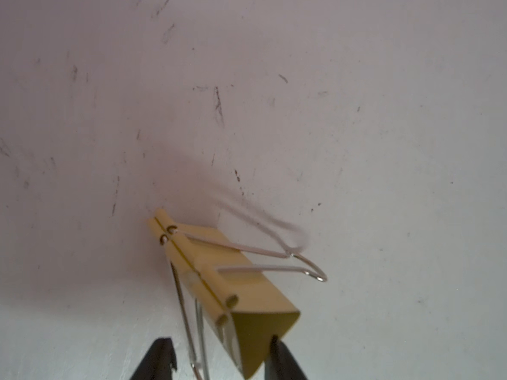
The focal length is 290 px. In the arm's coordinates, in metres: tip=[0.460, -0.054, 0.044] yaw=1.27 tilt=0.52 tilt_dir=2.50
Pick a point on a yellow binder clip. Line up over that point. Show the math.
Yellow binder clip: pixel (247, 310)
Where the gripper would land: (202, 319)
Gap right in the picture ≈ 0.009 m
Gap up in the picture ≈ 0.016 m
Picture right, in the arm's axes = (cos(yaw), sin(yaw)) = (cos(1.27), sin(1.27)) = (0.296, 0.955)
Picture up, in the arm's axes = (-sin(yaw), cos(yaw)) = (-0.955, 0.296)
Move = gap right * picture right + gap up * picture up = 0.009 * (0.296, 0.955) + 0.016 * (-0.955, 0.296) = (-0.013, 0.013) m
Target = tip + move = (0.460, -0.054) + (-0.013, 0.013) = (0.447, -0.041) m
Length of the move = sqrt((-0.013)^2 + 0.013^2) = 0.018 m
Lined up to begin with (within 0.02 m)? 0.018 < 0.02, so yes
